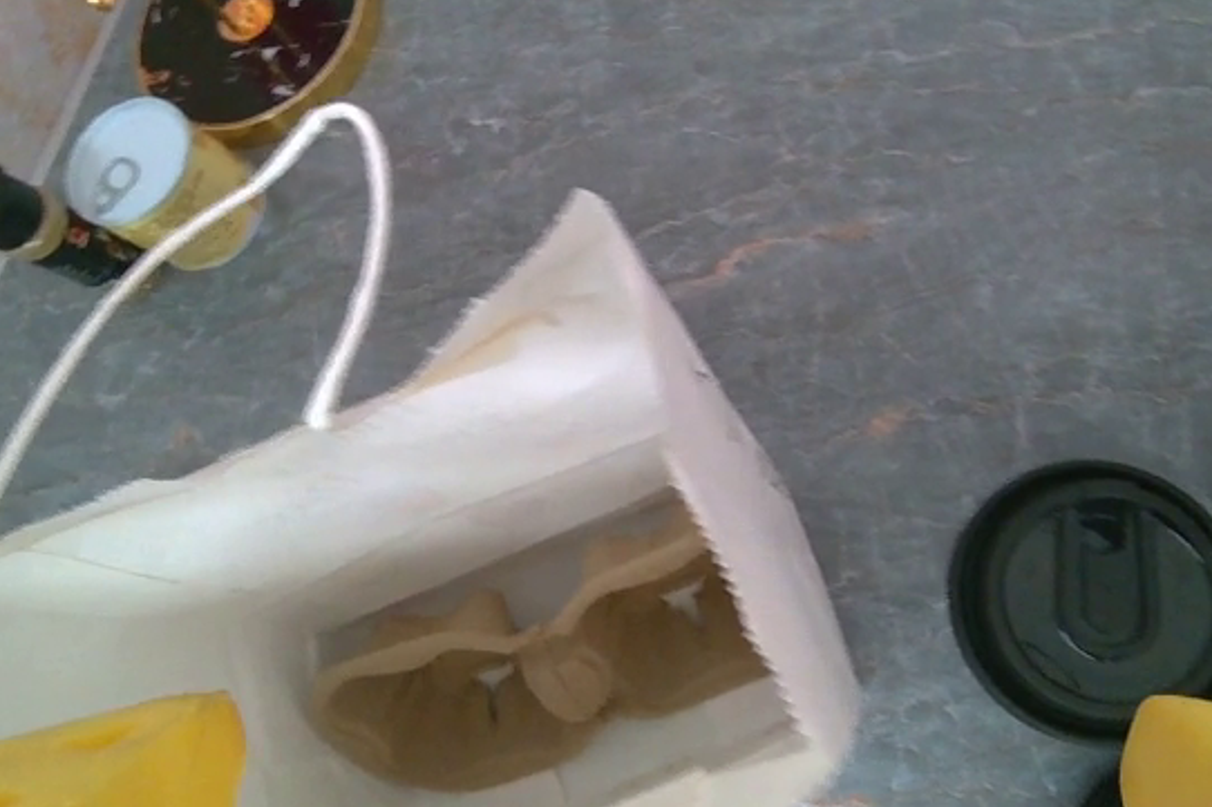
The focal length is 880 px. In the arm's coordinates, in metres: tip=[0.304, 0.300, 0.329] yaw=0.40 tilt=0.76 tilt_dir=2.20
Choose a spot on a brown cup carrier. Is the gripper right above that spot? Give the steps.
Brown cup carrier: pixel (423, 709)
Spot straight below the gripper: (838, 682)
Gap right in the image ≈ -0.187 m
Gap up in the image ≈ -0.012 m
Image right, in the arm's axes = (cos(yaw), sin(yaw)) = (cos(0.40), sin(0.40)) = (0.921, 0.389)
Image up, in the arm's axes = (-sin(yaw), cos(yaw)) = (-0.389, 0.921)
Move = gap right × image right + gap up × image up = -0.187 × (0.921, 0.389) + (-0.012) × (-0.389, 0.921) = (-0.168, -0.084) m
Target = tip + move = (0.304, 0.300) + (-0.168, -0.084) = (0.136, 0.216) m
Length of the move = √((-0.168)² + (-0.084)²) = 0.188 m
Lined up (within 0.02 m)? 0.188 ≥ 0.02, so no
